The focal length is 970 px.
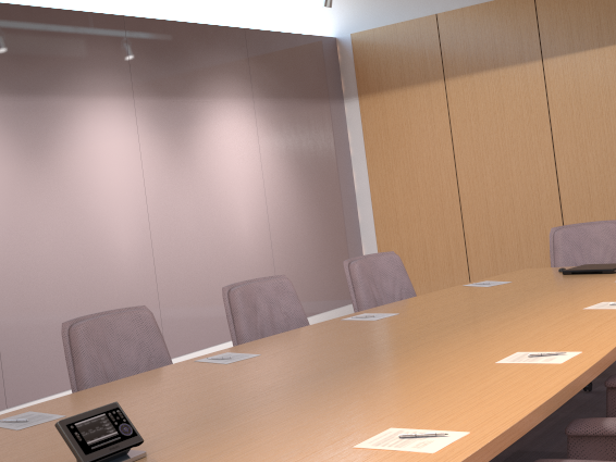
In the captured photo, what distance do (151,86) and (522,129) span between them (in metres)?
3.62

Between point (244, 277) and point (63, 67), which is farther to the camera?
point (244, 277)

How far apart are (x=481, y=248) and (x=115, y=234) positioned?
3.83 metres

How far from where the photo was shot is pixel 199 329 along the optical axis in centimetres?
855

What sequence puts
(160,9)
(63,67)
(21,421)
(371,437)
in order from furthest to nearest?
(160,9), (63,67), (21,421), (371,437)

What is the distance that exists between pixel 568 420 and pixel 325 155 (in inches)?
219

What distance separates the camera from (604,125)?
29.1 ft

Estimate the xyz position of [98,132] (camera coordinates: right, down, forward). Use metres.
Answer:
(-1.67, -0.80, 7.79)

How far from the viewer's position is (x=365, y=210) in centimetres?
1058

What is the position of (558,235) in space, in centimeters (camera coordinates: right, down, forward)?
(161, 3, 613)

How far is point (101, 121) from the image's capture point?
782cm

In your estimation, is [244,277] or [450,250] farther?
[450,250]

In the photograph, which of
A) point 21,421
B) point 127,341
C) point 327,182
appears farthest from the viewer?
point 327,182

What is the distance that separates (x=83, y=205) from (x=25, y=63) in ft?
3.83

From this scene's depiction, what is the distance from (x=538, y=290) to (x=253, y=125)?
16.6ft

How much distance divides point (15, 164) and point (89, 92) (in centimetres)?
94

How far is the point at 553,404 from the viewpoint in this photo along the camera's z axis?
2560 mm

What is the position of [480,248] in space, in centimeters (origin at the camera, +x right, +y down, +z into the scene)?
(176, 18, 979)

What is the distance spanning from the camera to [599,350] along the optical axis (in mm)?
3074

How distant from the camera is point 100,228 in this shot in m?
7.74

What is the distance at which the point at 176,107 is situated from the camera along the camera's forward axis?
8517 mm

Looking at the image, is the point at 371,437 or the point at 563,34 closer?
the point at 371,437

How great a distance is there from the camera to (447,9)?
971cm
